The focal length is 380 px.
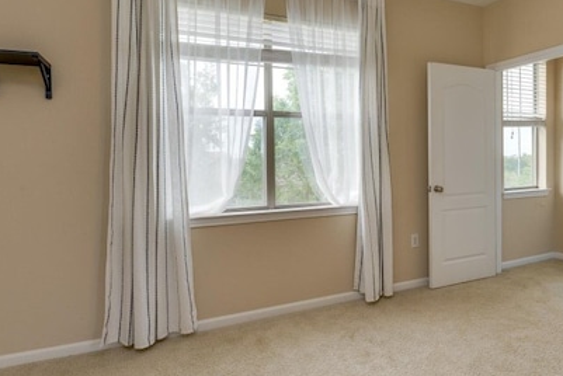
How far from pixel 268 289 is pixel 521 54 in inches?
118

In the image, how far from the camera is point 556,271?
143 inches

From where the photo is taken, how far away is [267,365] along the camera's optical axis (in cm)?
231

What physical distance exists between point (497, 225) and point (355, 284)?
162cm

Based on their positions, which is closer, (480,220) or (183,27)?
(183,27)

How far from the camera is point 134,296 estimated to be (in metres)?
2.55

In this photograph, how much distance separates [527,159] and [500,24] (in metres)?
1.59

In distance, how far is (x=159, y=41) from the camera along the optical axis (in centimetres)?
251

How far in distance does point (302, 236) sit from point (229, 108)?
1120 millimetres

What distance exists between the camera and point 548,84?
12.8ft

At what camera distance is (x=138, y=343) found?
255 cm

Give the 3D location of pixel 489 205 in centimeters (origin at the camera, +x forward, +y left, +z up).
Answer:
(351, -202, -16)

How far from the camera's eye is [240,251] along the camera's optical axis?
2.87 meters

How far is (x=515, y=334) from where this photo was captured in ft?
8.01

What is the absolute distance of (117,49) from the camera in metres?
2.42

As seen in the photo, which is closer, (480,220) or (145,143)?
(145,143)

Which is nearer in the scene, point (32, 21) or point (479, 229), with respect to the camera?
point (32, 21)

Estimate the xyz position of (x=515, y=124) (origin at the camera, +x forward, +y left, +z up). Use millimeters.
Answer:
(3920, -2601, 709)

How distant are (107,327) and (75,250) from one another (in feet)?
1.69

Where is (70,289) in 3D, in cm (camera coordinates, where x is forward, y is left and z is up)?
(257, 127, -61)

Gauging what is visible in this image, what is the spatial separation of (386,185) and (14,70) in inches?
103
